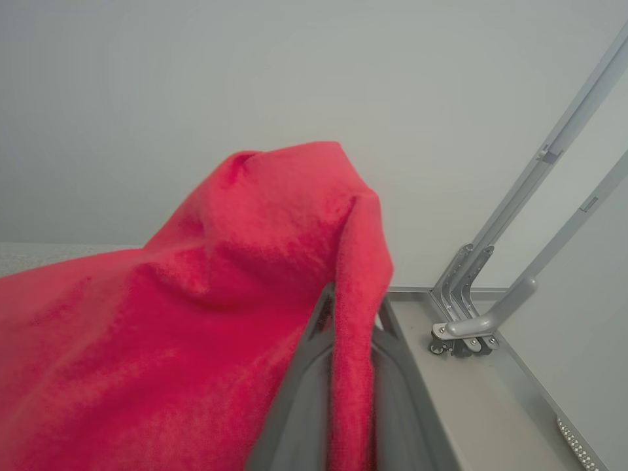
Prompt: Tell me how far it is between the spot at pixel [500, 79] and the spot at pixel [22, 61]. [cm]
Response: about 63.4 cm

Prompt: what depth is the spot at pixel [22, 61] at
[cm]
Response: about 38.6 cm

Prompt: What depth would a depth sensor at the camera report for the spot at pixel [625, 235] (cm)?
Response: about 47.4 cm

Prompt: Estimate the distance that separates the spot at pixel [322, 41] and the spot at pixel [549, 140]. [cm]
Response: about 48.0 cm

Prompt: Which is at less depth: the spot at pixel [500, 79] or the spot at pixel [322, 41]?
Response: the spot at pixel [322, 41]

